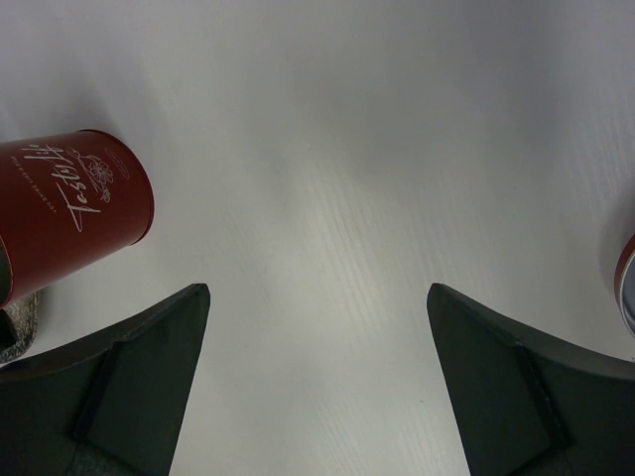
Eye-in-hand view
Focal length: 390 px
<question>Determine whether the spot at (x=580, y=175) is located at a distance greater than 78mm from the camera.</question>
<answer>yes</answer>
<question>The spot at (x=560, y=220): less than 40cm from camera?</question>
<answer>yes</answer>
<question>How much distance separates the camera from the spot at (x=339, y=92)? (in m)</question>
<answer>0.200m</answer>
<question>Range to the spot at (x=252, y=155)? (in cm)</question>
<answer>22.9cm</answer>
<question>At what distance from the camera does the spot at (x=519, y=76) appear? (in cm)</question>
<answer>17.2cm</answer>
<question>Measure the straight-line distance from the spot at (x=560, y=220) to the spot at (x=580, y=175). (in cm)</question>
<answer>2.3cm</answer>
